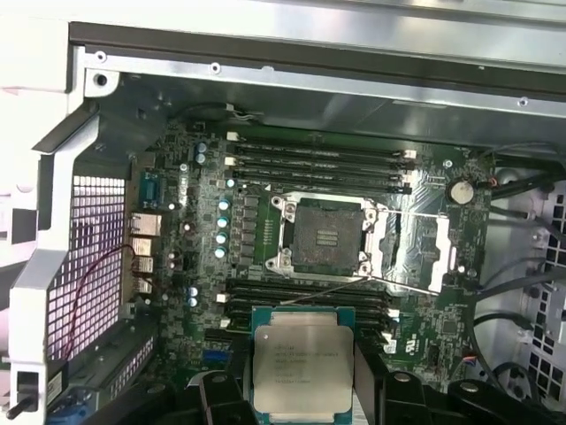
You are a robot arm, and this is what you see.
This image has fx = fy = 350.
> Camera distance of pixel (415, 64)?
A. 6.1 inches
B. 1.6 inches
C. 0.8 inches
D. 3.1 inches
A
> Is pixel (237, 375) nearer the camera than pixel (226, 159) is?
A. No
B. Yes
B
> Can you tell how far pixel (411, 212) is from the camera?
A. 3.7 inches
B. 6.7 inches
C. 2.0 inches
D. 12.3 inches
D
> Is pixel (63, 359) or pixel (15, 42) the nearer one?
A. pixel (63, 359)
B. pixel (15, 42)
B
